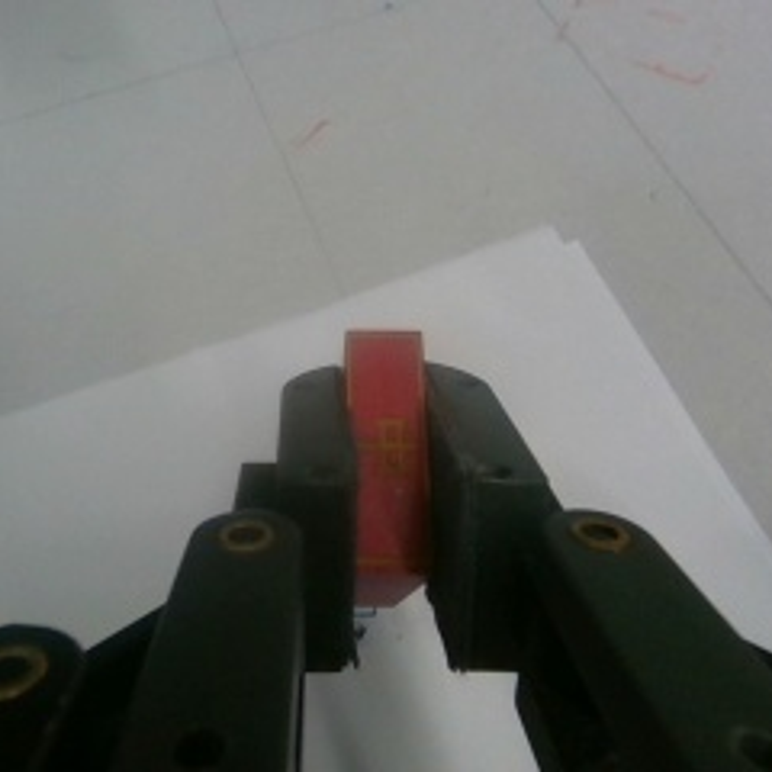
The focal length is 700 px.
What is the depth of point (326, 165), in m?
0.19
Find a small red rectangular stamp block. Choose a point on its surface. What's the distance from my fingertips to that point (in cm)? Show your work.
Where the fingertips would meet: at (372, 426), depth ≈ 11.2 cm
Small red rectangular stamp block: at (387, 394), depth ≈ 9.7 cm
Forward = object depth − fingertip depth = 9.7 − 11.2 = -1.5 cm
Right of the fingertips ≈ 0.1 cm
Down from the fingertips ≈ -0.5 cm
Straight-line distance = √(forward² + right² + down²) = √((-1.5)² + 0.1² + (-0.5)²) = 1.6 cm
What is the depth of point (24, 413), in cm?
16.2
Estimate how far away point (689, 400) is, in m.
0.15
